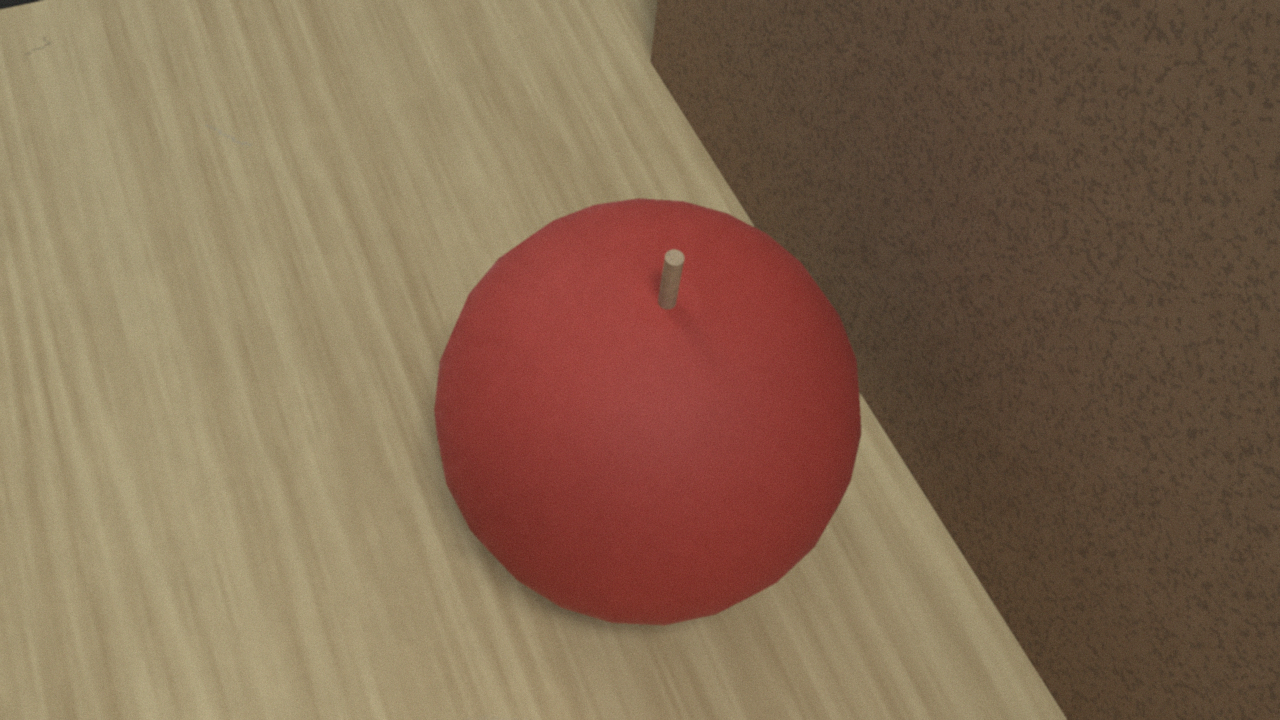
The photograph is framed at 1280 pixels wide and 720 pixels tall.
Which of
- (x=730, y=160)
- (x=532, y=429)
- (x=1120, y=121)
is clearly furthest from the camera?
(x=730, y=160)

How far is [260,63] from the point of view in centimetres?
27.3

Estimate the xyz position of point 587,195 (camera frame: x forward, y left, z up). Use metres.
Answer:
(0.262, 0.010, 0.032)

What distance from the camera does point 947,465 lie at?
0.222 m

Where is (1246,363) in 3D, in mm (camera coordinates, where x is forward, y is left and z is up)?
(150, -68, 0)

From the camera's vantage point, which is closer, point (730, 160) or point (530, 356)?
point (530, 356)

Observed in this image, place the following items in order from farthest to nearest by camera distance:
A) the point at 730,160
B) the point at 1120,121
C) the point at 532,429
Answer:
the point at 730,160, the point at 532,429, the point at 1120,121

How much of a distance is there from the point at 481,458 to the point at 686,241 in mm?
41

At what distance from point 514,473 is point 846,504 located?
0.075 m

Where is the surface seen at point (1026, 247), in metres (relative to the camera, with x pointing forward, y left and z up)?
(0.181, -0.052, 0.015)

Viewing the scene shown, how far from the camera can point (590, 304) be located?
17.9 centimetres

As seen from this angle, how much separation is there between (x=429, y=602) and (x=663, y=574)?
0.174 feet

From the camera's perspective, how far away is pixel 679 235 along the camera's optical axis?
187mm

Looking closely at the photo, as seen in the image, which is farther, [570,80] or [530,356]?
[570,80]

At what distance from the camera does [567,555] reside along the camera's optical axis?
0.591 feet

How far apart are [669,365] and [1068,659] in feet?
0.277

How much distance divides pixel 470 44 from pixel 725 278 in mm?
122

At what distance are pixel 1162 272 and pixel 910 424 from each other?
0.251 ft

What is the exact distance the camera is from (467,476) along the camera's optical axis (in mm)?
186

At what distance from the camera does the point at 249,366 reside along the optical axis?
0.236 metres

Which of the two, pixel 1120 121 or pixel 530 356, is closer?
pixel 1120 121

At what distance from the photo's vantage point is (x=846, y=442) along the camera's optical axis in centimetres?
18.9

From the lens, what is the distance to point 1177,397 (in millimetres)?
163
